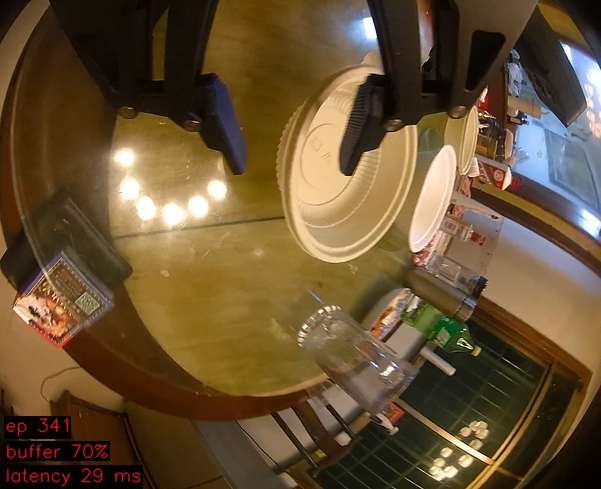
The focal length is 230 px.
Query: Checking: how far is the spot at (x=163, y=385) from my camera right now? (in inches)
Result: 8.6 in
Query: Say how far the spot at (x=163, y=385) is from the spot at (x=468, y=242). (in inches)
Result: 83.7 in
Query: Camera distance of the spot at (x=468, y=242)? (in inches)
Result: 61.0 in
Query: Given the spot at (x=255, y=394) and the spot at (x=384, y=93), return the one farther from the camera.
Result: the spot at (x=255, y=394)
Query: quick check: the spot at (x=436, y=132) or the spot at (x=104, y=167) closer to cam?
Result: the spot at (x=104, y=167)
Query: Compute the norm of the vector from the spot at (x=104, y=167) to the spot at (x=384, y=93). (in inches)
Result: 6.6 in
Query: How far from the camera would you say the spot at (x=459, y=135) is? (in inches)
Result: 11.9 in
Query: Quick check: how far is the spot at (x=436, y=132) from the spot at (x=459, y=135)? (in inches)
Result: 1.8 in
